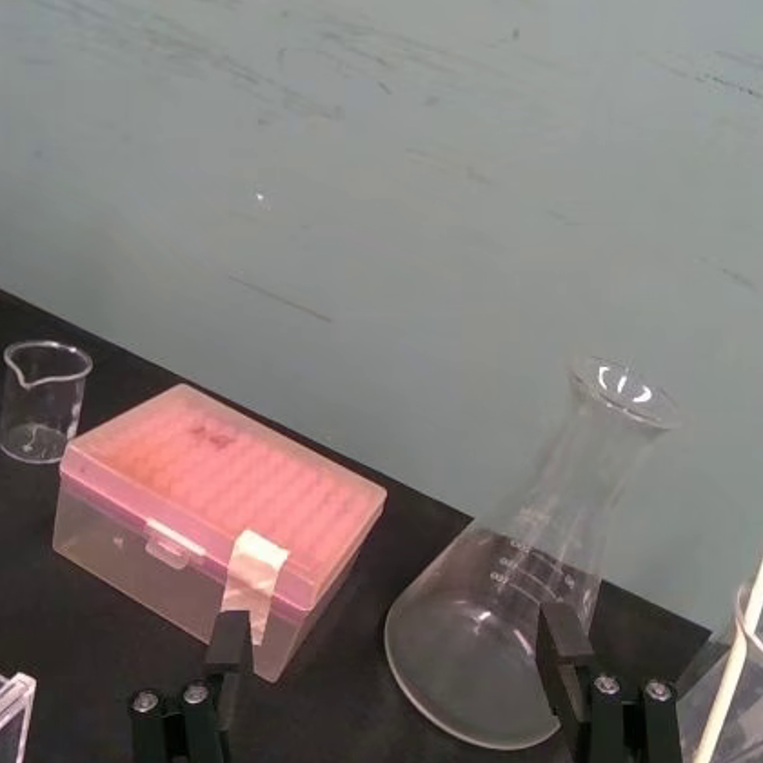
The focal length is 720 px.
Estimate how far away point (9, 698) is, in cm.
16.2
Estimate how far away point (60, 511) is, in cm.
29.2
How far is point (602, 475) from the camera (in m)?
0.256
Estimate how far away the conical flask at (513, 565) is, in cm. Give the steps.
Actual size ~ 15.5 cm
Opposite edges: (450, 735), (589, 362)
Size in the image = sqrt((589 - 450)**2 + (735 - 362)**2) = 398 px
Distance from the camera = focal length * actual size / size in the image = 720 * 15.5 / 398 = 28.0 cm
